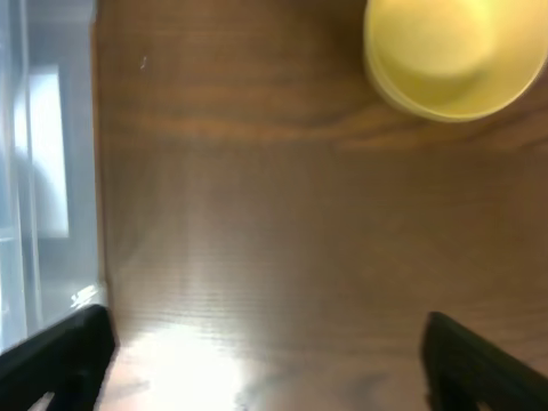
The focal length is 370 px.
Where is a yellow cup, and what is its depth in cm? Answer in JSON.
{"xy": [457, 51], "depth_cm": 27.6}
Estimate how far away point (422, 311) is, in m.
0.293
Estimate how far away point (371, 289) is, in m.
0.291
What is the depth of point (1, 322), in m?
0.157
